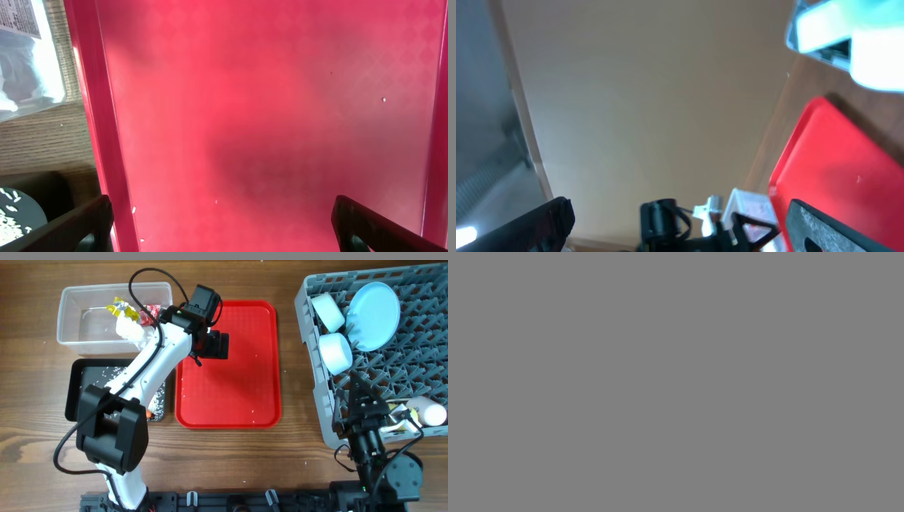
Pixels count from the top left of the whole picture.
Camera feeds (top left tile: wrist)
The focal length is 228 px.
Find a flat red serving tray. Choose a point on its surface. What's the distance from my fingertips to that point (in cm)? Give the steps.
Where the fingertips would meet: pixel (222, 207), depth ≈ 9.5 cm
Flat red serving tray: pixel (266, 105), depth ≈ 18.8 cm
Forward = object depth - fingertip depth = 18.8 - 9.5 = 9.3 cm
Right of the fingertips ≈ 3.6 cm
Down from the fingertips ≈ -5.1 cm
Straight-line distance = sqrt(forward^2 + right^2 + down^2) = sqrt(9.3^2 + 3.6^2 + (-5.1)^2) = 11.2 cm
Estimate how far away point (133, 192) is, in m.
0.193
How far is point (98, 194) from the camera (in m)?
0.192
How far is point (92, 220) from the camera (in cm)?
8.2
